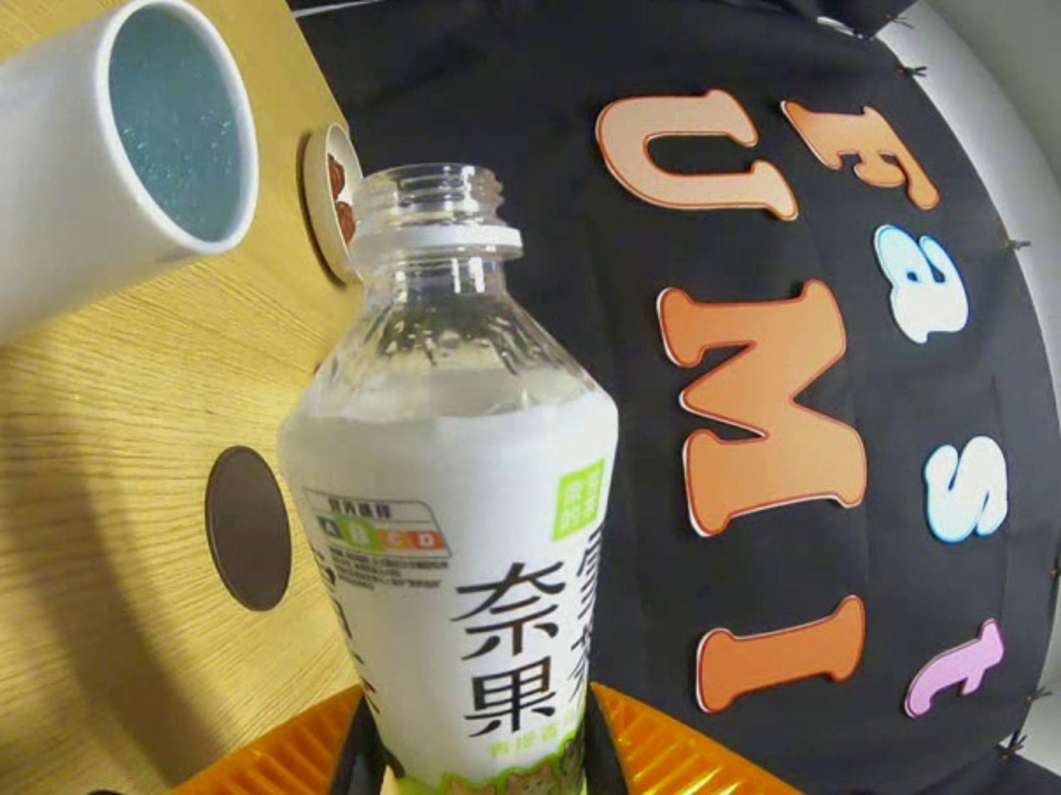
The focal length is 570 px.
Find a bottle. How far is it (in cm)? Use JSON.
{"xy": [452, 424], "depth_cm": 7.5}
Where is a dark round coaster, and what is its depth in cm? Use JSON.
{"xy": [251, 541], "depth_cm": 27.1}
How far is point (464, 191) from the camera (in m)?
0.082
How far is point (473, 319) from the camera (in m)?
0.087
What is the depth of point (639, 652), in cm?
66.3
